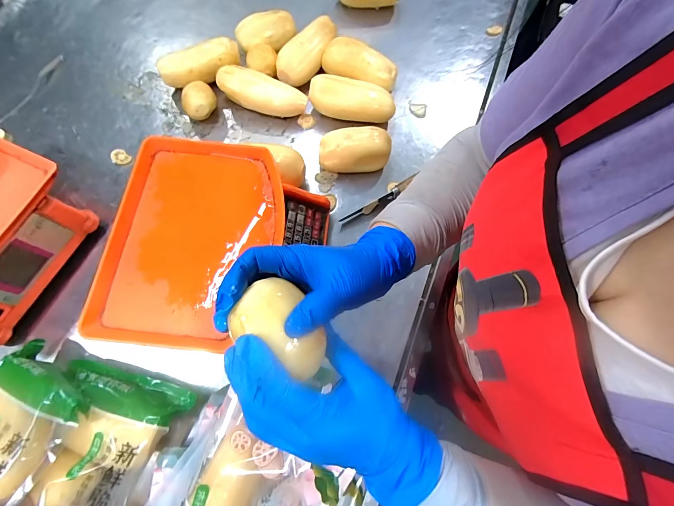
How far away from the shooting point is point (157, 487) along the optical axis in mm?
404

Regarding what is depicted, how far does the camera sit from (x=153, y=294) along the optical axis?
1.330ft

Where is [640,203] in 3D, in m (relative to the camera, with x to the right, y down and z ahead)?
(0.162, -0.026, 0.168)

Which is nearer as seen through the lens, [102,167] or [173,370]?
[173,370]

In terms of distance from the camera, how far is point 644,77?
0.548 feet

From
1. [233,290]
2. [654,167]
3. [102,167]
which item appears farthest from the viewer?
[102,167]

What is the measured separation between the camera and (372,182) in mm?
589

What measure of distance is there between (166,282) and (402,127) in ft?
1.664

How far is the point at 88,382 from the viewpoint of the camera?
0.429 meters

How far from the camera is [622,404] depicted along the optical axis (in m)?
0.164

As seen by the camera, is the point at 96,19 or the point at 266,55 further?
the point at 96,19

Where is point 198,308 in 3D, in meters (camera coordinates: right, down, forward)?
(-0.178, 0.071, 0.404)

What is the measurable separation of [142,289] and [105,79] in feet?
1.758

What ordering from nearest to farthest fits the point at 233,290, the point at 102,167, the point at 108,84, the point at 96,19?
the point at 233,290 → the point at 102,167 → the point at 108,84 → the point at 96,19

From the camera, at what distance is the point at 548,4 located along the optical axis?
1.119 m

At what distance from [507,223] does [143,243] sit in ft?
1.401

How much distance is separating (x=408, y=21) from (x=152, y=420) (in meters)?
0.911

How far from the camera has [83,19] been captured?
2.371ft

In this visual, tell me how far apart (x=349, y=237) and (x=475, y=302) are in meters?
0.315

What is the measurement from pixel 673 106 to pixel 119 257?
53.1cm

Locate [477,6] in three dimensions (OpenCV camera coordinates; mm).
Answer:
(332, -583, 744)

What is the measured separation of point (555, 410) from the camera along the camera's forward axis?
187 millimetres

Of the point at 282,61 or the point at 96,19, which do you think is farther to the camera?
the point at 96,19
